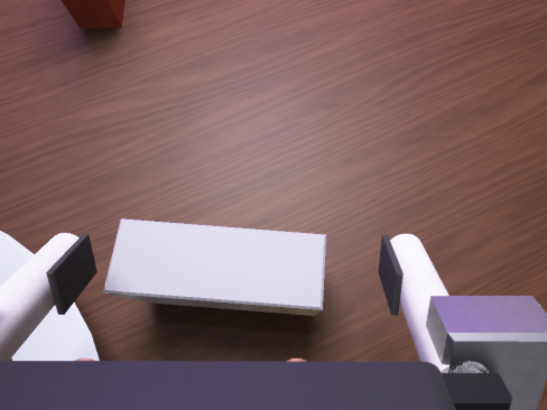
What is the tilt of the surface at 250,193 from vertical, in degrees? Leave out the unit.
90
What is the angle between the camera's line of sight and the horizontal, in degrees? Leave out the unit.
73
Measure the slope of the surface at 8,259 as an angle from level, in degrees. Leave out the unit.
20
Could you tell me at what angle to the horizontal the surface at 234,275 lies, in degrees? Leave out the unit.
0
